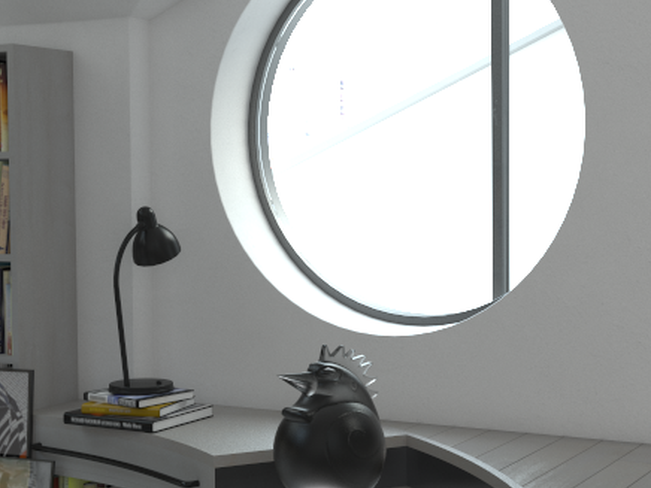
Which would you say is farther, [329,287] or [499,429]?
[329,287]

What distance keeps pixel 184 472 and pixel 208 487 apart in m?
0.18

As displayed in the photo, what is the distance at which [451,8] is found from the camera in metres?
36.0

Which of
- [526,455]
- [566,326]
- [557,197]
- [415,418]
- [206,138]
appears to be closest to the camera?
[526,455]

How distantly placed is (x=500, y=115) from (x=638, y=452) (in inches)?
724

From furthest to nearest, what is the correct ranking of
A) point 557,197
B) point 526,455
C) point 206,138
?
point 557,197 → point 206,138 → point 526,455

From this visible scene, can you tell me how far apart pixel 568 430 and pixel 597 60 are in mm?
1215

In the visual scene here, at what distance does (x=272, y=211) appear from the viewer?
5201 millimetres

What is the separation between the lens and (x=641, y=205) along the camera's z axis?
13.8ft

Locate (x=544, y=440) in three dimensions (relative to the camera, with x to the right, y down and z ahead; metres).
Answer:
(0.71, 0.64, 4.29)

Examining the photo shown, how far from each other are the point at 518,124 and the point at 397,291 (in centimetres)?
1765

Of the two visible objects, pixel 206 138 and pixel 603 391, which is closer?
pixel 603 391

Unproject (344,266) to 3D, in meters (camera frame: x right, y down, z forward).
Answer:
(0.36, 0.43, 25.31)

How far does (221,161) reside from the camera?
5.06 m

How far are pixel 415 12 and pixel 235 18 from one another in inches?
1249

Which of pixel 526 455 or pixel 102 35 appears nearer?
pixel 526 455

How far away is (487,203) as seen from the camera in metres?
24.7

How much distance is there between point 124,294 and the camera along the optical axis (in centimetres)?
508

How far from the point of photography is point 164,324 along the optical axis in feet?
16.9

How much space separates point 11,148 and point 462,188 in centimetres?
2035

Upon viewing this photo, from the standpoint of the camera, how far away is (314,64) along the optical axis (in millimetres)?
36137

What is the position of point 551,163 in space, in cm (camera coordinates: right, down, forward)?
(707, -252, 4126)

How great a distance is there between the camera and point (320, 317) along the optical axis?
4.82 metres
